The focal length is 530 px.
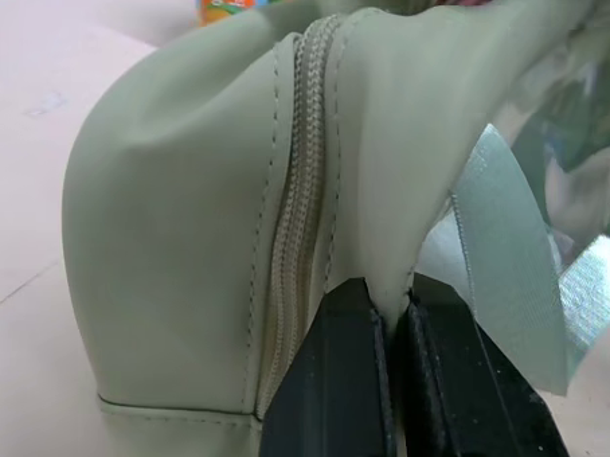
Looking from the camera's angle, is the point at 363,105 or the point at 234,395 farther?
the point at 234,395

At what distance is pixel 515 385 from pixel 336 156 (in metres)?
0.05

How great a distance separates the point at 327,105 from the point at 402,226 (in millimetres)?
29

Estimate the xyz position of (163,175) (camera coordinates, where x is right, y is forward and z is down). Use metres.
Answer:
(-0.028, 0.108, -0.010)

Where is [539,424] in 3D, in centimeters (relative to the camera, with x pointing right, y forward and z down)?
(2.8, 6.0, 2.3)

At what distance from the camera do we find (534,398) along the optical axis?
6.2 centimetres

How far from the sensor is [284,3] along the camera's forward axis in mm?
123

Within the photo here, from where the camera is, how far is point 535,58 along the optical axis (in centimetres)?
10.6

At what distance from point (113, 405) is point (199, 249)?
0.170ft

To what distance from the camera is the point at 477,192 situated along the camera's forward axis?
108mm

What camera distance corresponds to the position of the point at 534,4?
105mm

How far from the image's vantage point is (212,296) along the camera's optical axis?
11.5 centimetres

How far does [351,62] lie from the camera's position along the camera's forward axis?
3.83 inches

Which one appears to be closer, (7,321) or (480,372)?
(480,372)

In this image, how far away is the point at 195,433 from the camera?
12.9cm

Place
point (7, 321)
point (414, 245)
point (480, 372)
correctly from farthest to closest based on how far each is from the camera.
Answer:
point (7, 321) → point (414, 245) → point (480, 372)

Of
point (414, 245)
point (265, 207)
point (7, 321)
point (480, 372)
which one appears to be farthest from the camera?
point (7, 321)

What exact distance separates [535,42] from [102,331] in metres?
0.11

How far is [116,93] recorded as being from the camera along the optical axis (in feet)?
0.38

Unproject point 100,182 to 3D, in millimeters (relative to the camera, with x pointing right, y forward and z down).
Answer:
(-42, 111, -9)

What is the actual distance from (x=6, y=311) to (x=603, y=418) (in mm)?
268

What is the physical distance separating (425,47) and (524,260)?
0.05 meters
